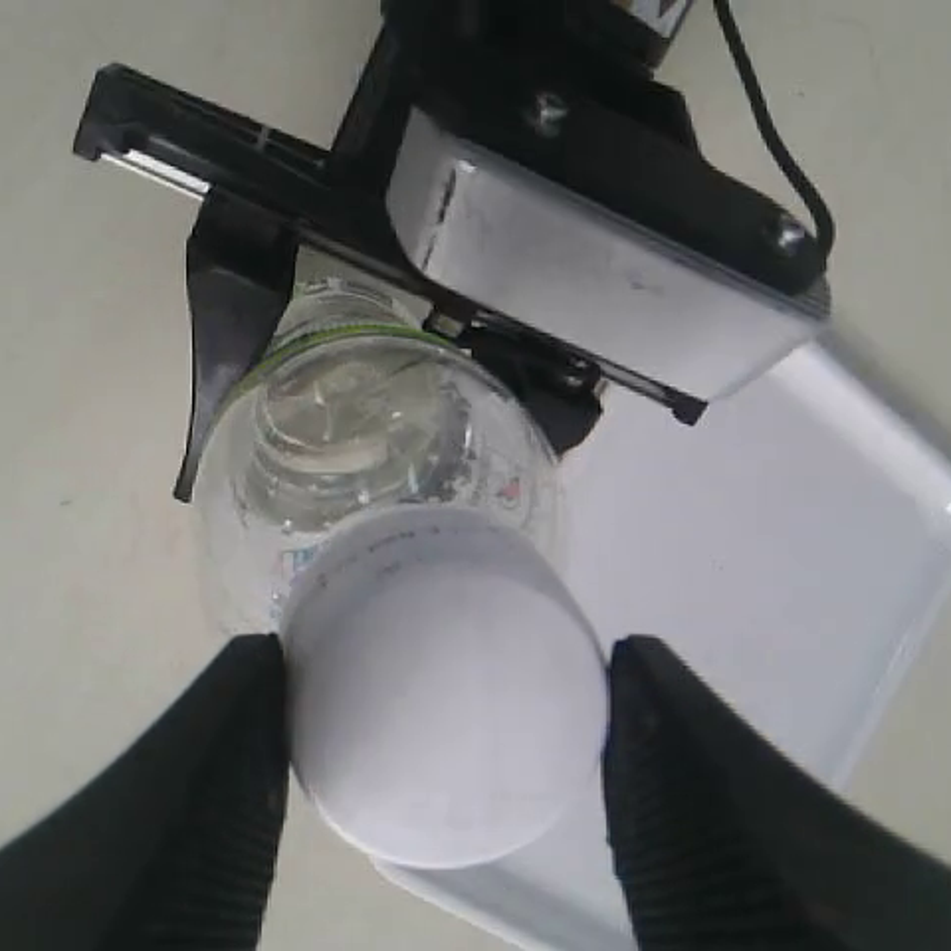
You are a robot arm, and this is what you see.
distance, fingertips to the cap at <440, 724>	1 in
